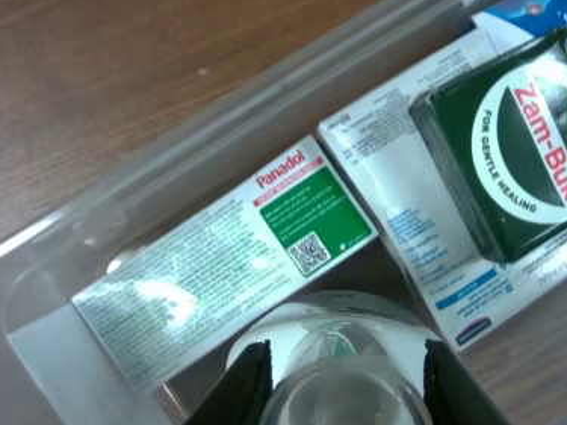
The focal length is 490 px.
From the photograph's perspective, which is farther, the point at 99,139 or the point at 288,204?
the point at 99,139

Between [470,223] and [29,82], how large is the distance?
0.678ft

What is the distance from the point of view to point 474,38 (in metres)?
0.185

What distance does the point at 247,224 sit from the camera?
0.671 ft

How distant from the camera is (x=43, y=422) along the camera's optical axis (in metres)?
0.248

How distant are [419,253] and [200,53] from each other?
0.137 meters

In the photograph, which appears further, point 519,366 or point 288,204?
point 519,366

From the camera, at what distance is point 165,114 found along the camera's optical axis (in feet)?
0.777

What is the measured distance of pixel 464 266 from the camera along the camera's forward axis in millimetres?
185

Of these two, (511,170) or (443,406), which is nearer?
(443,406)

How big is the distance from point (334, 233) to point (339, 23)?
0.103 m

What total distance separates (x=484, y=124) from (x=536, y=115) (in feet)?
0.060

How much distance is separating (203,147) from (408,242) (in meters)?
0.107

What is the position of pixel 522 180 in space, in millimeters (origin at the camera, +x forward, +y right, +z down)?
(159, 82, -11)

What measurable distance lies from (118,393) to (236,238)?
7.7 centimetres

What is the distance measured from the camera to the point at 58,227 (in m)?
0.243

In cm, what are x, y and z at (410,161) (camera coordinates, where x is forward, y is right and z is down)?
(18.5, 4.9, -2.0)

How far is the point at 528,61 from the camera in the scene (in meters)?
0.156

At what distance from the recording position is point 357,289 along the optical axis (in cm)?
22.1

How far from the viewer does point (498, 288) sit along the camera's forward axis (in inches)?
7.33

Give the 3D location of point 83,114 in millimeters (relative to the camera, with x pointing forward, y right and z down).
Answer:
(239, -91, -46)

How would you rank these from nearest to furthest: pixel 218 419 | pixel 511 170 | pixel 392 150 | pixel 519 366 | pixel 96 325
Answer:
pixel 218 419, pixel 511 170, pixel 392 150, pixel 96 325, pixel 519 366

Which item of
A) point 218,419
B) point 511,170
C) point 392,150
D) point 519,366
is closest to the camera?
point 218,419
